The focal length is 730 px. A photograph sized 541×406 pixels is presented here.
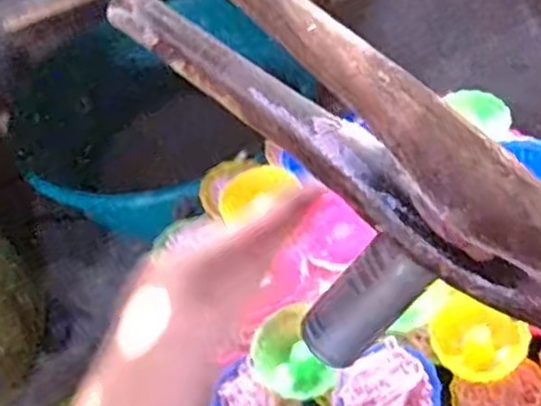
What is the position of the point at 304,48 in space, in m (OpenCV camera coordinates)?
(0.015, -0.061, 0.286)

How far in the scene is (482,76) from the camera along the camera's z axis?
1259 millimetres

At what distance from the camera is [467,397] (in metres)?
0.451

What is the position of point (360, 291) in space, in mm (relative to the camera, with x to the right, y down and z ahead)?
(43, 40, 329)

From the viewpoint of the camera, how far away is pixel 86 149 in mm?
1029

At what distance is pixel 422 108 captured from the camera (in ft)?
0.925

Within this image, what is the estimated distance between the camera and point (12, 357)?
93.6 cm

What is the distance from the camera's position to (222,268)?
0.985 feet

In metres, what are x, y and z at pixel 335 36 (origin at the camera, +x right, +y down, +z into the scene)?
(0.027, -0.067, 0.287)

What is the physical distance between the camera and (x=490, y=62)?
49.78 inches

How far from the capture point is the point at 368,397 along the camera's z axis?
43.2 cm

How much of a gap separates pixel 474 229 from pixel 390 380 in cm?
18.9

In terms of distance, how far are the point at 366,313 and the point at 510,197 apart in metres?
0.091

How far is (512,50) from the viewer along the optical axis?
1.273 meters
